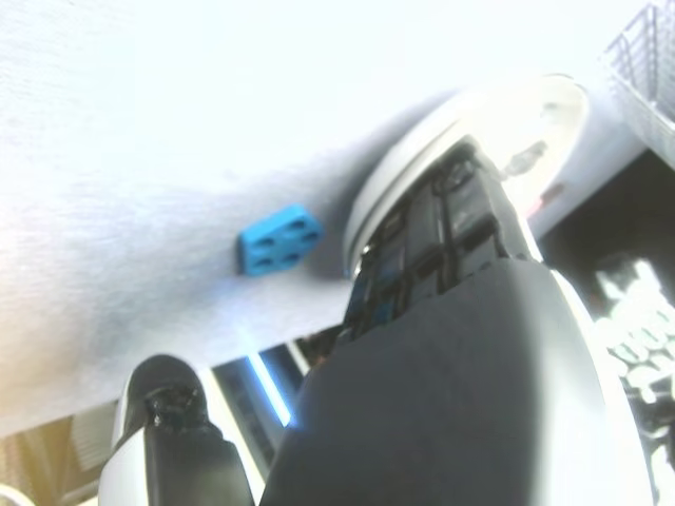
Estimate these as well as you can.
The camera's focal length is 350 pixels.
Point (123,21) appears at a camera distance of 8.4 cm.
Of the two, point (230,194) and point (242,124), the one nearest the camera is point (242,124).
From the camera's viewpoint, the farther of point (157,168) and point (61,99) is point (157,168).
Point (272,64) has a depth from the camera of 11.6 cm.
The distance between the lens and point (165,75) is 9.9 cm.
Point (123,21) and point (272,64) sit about 4.4 cm from each other.
